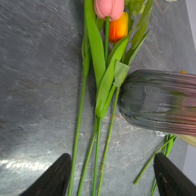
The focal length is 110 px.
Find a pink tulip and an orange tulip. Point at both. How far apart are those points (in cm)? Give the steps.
Pink tulip: at (108, 8), depth ≈ 12.6 cm
Orange tulip: at (118, 27), depth ≈ 15.1 cm
Gap across the image ≈ 1.4 cm
Depth gap = 15.1 − 12.6 = 2.5 cm
Total distance = √(gap across the image² + depth gap²) = √(1.4² + 2.5²) = 2.9 cm
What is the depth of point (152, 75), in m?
0.173
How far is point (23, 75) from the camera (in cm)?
11.2
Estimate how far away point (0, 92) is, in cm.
10.2
